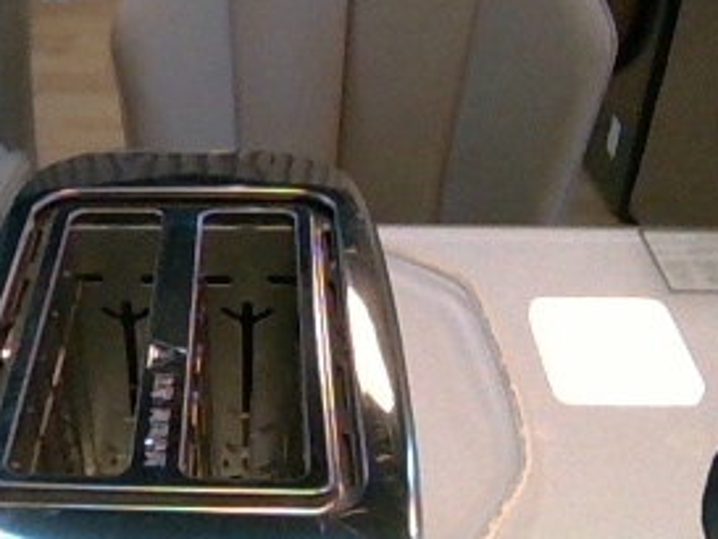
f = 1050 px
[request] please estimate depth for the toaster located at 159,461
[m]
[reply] Approximately 0.306 m.
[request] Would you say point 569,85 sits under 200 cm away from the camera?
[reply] Yep.
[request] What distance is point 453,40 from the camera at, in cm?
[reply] Estimated at 113.1 cm.
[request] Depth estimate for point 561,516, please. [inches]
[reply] I'd say 22.0 in.
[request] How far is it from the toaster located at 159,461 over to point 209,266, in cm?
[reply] Roughly 13.7 cm in a straight line.
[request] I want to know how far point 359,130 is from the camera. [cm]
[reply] The depth is 119.6 cm.
